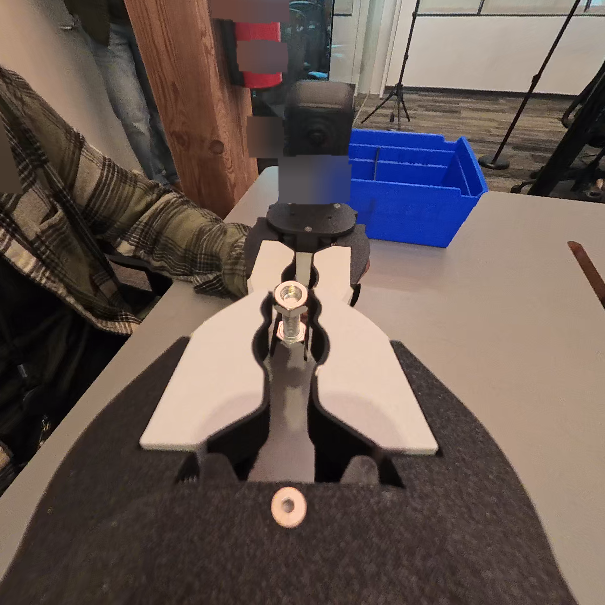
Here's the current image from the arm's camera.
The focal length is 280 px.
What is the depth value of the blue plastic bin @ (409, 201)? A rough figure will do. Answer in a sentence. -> Relative to the camera, the blue plastic bin @ (409, 201) sits at a depth of 42 cm.
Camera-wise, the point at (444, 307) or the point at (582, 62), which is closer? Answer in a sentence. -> Of the point at (582, 62) and the point at (444, 307), the one nearer the lens is the point at (444, 307).
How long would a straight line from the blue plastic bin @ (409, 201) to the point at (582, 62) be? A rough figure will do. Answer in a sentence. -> A straight line from the blue plastic bin @ (409, 201) to the point at (582, 62) would be 521 cm long.
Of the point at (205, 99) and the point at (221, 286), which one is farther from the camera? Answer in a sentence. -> For the point at (221, 286) versus the point at (205, 99), the deeper object is the point at (205, 99).
